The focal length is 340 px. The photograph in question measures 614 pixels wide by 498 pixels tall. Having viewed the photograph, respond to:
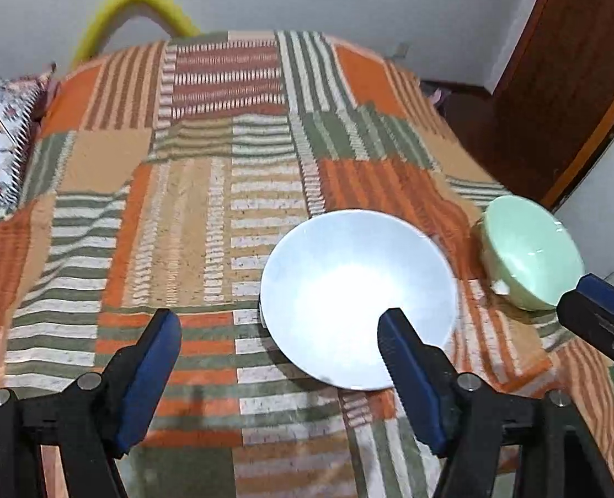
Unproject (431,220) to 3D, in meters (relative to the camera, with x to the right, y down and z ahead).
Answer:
(0.129, -0.028, 0.334)

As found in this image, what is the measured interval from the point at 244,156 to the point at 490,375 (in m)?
0.354

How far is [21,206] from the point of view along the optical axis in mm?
335

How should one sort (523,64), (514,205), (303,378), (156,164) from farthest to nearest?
(523,64)
(156,164)
(514,205)
(303,378)

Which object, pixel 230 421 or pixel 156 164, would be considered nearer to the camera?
pixel 230 421

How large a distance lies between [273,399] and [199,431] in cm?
6.1

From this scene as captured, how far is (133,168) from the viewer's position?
390 millimetres

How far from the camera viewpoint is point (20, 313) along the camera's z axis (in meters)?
0.243

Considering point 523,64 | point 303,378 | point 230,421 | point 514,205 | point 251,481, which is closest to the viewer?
point 251,481

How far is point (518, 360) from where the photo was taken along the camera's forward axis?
10.57 inches

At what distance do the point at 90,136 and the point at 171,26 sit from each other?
3.034ft

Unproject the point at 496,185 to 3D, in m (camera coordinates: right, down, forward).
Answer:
(0.301, -0.094, 0.469)

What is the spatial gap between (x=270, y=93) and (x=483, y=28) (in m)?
1.857

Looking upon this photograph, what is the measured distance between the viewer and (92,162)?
37.5 cm

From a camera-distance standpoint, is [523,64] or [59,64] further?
[523,64]

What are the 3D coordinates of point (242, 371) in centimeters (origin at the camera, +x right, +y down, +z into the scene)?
(-4.8, 9.4, 24.5)

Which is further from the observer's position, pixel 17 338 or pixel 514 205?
pixel 514 205

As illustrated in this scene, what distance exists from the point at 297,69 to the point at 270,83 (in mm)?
57

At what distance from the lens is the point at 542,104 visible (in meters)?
1.553

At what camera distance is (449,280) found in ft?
0.794

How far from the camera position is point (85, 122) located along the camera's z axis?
40.8cm

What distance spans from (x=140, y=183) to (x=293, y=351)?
10.23 inches

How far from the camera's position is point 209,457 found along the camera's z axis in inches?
7.99
